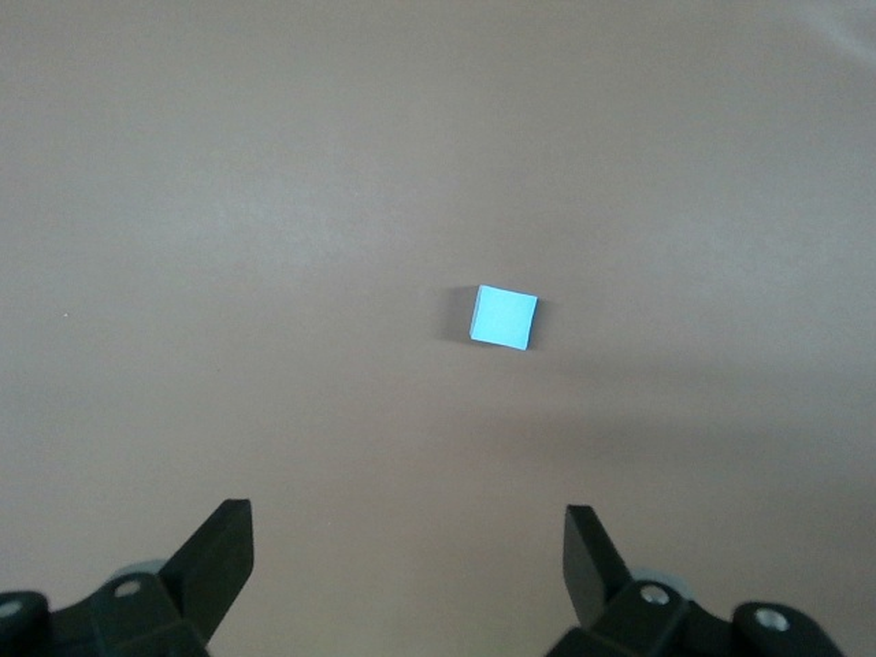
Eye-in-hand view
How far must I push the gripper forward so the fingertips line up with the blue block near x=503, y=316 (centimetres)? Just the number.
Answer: 41.9
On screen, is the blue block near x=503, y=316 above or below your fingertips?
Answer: above
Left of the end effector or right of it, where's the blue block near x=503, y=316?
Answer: right
